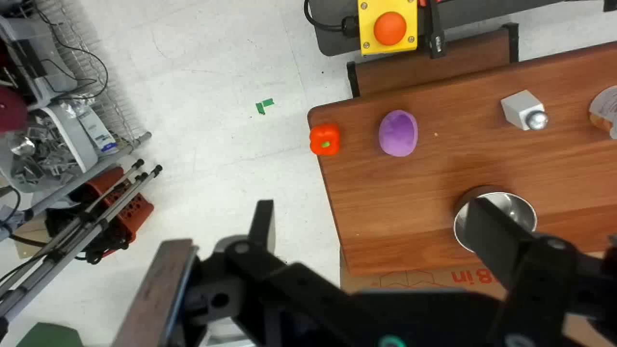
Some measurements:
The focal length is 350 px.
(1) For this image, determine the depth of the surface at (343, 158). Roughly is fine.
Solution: 0.60m
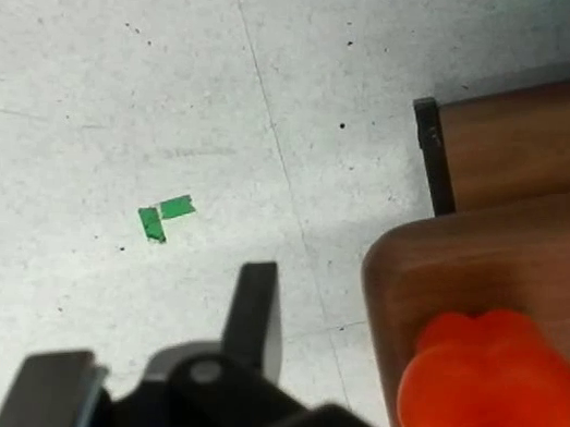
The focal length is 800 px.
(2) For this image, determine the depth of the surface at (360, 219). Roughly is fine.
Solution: 1.03m
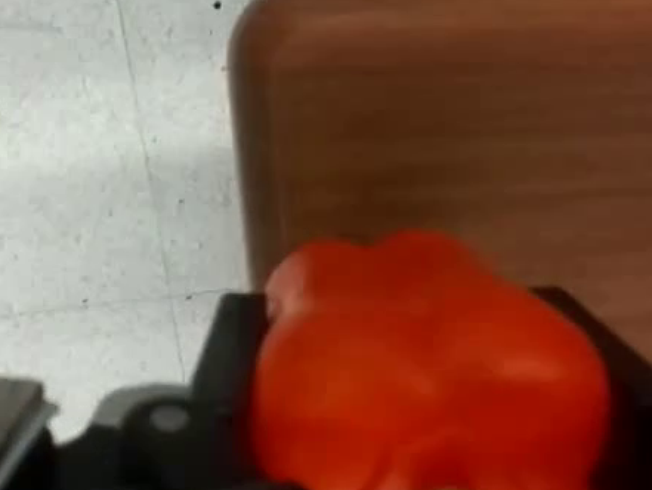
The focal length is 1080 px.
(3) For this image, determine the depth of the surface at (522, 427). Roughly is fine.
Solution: 0.14m
